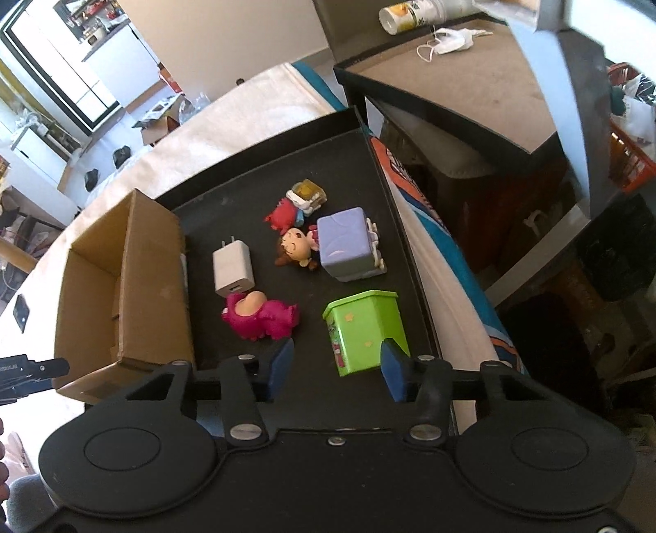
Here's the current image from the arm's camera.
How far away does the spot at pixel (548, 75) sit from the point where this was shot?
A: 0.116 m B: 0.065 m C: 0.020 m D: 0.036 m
A

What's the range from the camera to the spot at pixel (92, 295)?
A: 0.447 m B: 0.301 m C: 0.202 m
B

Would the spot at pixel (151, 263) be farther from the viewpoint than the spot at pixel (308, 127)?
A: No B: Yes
A

